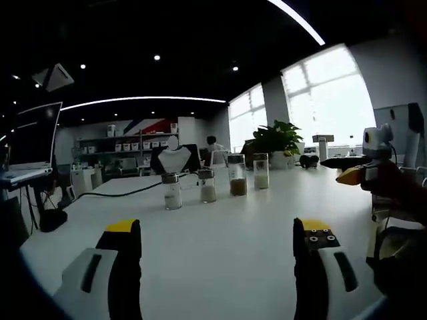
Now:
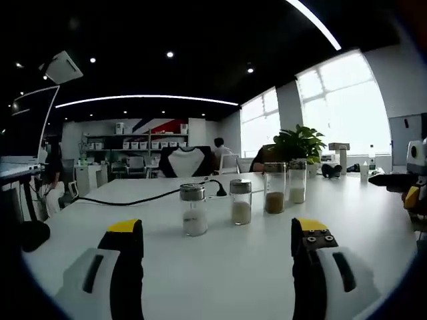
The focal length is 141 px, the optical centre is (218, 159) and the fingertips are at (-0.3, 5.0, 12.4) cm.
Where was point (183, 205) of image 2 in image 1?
[165, 187]
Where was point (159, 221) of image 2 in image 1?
[149, 203]
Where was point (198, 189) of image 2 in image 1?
[173, 174]
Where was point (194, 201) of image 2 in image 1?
[171, 183]
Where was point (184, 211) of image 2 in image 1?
[165, 192]
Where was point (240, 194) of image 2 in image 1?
[206, 179]
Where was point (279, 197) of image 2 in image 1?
[241, 182]
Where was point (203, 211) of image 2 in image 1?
[178, 191]
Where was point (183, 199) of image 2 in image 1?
[163, 182]
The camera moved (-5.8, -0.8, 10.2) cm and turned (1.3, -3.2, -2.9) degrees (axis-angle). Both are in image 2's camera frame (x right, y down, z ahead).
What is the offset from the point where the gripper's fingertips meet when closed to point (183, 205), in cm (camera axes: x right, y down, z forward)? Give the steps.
Match in image 1: (165, 187)
Lens distortion: small
Corrected for the turn = (165, 187) rotated by (-1.3, 3.2, 2.9) degrees = (172, 187)
Shift in y = 187 − 205 = -18 px
Pixels from centre = 187 − 159 = 28 px
Depth = (focal length × move down − pixels from centre × move ahead) / shift = (141 × (-0.8) − 28 × 10.2) / (-18) = (-112.8 − 285.6) / (-18) = -398.4 / (-18) = 22.1 cm
Right of the camera ≈ -5.8 cm
Down from the camera ≈ 7.6 cm
Offset = (right, down, depth) − fingertips = (-5.8, 7.6, 22.1) − (-0.3, 5.0, 12.4) = (-5.5, 2.6, 9.7) cm
Between the fingers? no
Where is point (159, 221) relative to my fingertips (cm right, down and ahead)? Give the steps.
Match in image 1: (149, 203)
Lens distortion: too large to triangulate
Depth by eye ≈ 26.2 cm
Right of the camera ≈ -12.7 cm
Down from the camera ≈ 13.4 cm
Offset = (right, down, depth) − fingertips = (-12.7, 13.4, 26.2) − (-0.3, 5.0, 12.4) = (-12.4, 8.4, 13.8) cm
Between the fingers? no
